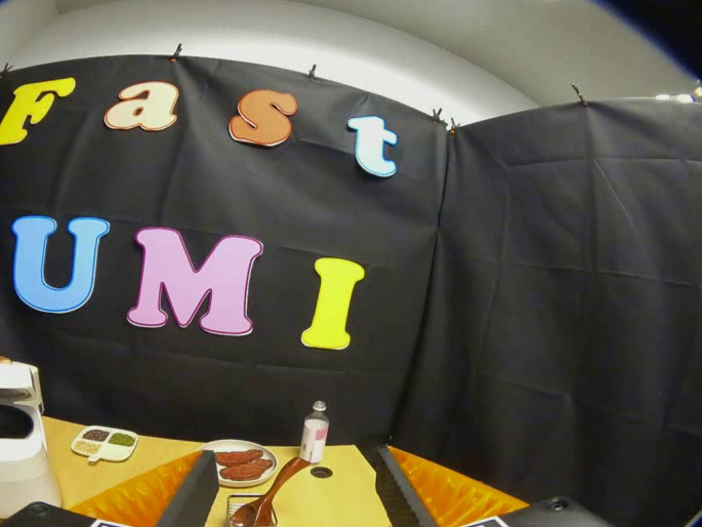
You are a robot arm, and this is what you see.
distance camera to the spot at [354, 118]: 1.100m
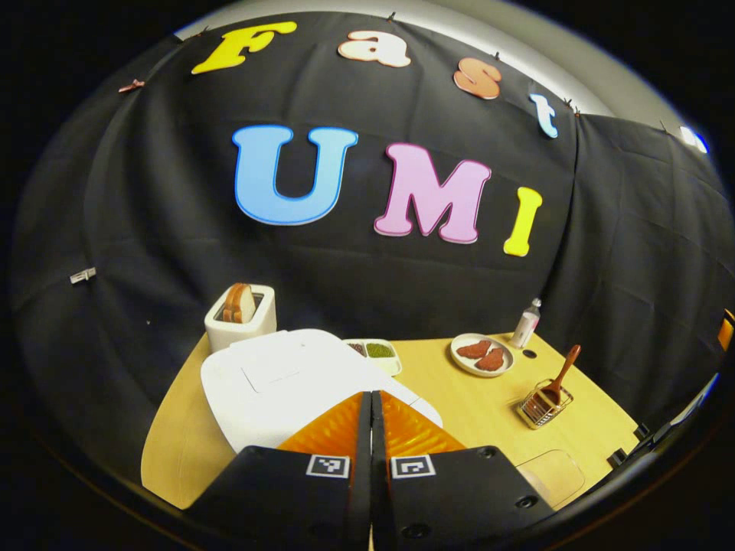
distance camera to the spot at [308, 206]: 0.586m
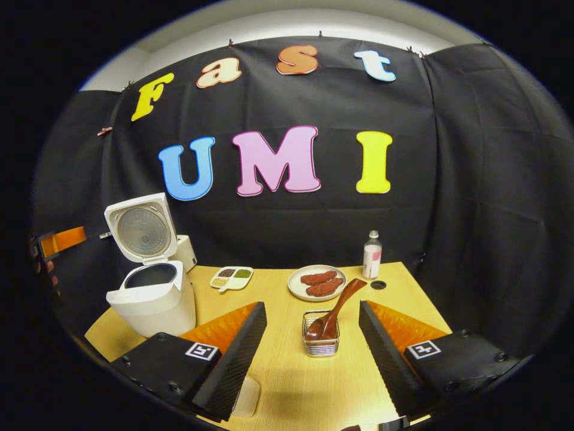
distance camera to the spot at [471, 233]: 0.528m
